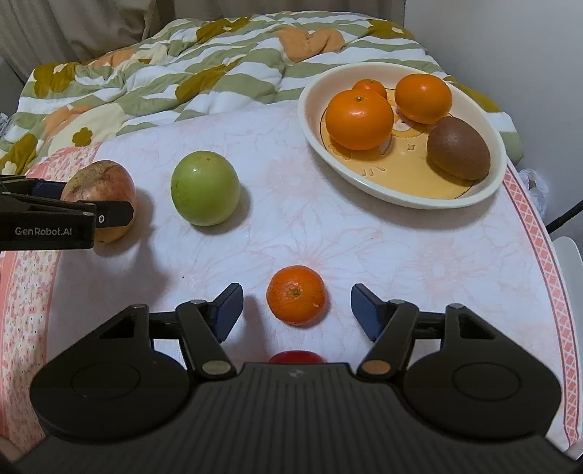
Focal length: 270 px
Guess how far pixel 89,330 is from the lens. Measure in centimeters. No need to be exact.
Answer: 17
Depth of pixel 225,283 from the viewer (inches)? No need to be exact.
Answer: 7
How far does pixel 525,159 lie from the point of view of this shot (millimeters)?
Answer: 549
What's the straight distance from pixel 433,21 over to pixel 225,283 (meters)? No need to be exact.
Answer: 1.18
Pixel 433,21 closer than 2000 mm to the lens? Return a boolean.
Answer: true
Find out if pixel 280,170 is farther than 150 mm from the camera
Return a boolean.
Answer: true
